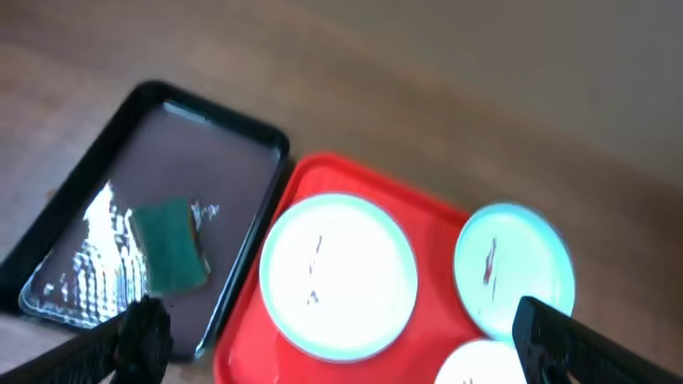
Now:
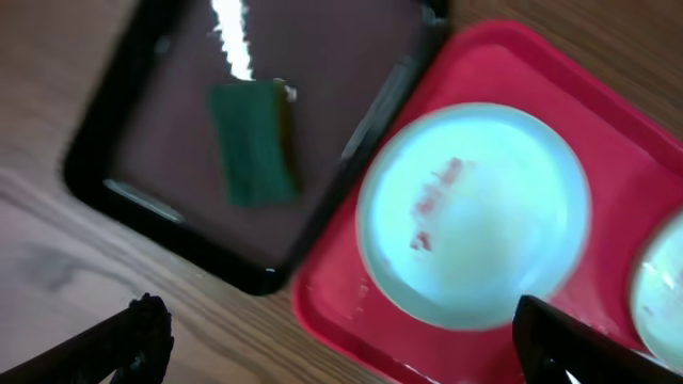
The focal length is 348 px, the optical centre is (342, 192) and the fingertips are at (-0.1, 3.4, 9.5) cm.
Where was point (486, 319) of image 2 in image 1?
[371, 347]
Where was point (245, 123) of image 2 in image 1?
[164, 227]
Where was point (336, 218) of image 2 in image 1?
[243, 293]
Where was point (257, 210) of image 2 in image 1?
[174, 296]
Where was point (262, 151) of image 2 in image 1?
[178, 245]
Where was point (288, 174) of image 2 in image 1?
[200, 259]
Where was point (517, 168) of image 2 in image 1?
[360, 232]
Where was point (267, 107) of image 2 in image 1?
[180, 214]
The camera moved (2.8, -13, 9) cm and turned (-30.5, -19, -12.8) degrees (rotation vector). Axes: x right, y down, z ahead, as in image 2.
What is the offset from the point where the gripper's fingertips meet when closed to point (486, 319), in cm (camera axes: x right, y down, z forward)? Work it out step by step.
In image 1: (371, 347)
Lens distortion: small
Corrected for the turn = (371, 347) rotated by (30.5, 19, 12.8) degrees = (473, 172)
Shift in y = 172 − 319 = -147 px
Pixels from centre = 172 − 192 = -20 px
Depth = (focal length × move down − pixels from centre × move ahead) / shift = (348 × (-13) − (-20) × 9) / (-147) = (-4524 − (-180)) / (-147) = -4344 / (-147) = 29.6 cm
Right of the camera ≈ 12.3 cm
Down from the camera ≈ 10.9 cm
Offset = (right, down, depth) − fingertips = (12.3, 10.9, 29.6) − (-0.1, 3.4, 9.5) = (12.4, 7.5, 20.1) cm
Between the fingers? no
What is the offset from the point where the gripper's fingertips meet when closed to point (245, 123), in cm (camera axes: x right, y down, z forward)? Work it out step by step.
In image 1: (164, 227)
Lens distortion: small
Corrected for the turn = (164, 227) rotated by (30.5, 19, 12.8) degrees = (300, 8)
Shift in y = 8 − 123 = -115 px
Pixels from centre = 8 − 192 = -184 px
Depth = (focal length × move down − pixels from centre × move ahead) / shift = (348 × (-13) − (-184) × 9) / (-115) = (-4524 − (-1656)) / (-115) = -2868 / (-115) = 24.9 cm
Right of the camera = (x − centre x) × depth / focal length = (245 − 342) × 24.9 / 348 = -6.9 cm
Down from the camera = (y − centre y) × depth / focal length = (123 − 192) × 24.9 / 348 = -4.9 cm
Offset = (right, down, depth) − fingertips = (-6.9, -4.9, 24.9) − (-0.1, 3.4, 9.5) = (-6.8, -8.3, 15.4) cm
Between the fingers? no
